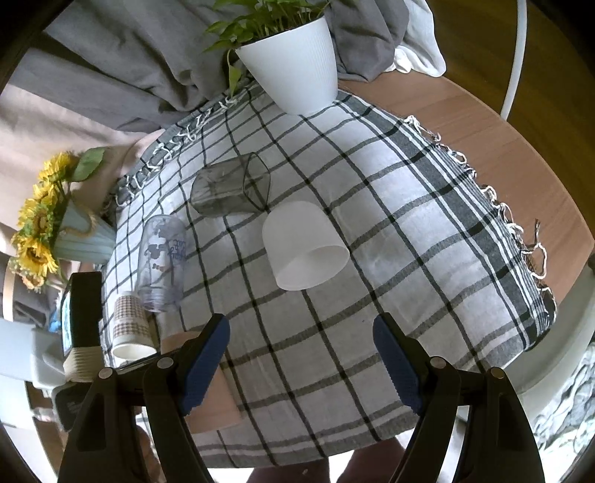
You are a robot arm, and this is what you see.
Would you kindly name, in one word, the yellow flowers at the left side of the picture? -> Sunflowers
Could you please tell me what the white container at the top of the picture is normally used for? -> Holding a growing plant
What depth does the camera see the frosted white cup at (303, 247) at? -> ~177 mm.
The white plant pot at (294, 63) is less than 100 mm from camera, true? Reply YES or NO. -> NO.
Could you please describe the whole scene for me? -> A wooden table is partly covered by a white cloth with dark checks and a fringed edge. On it are a frosted white cup, a smoky glass, a clear printed container, a patterned cup, a potted green plant and a vase of yellow flowers. Two dark gripper fingers reach in from the bottom of the view.
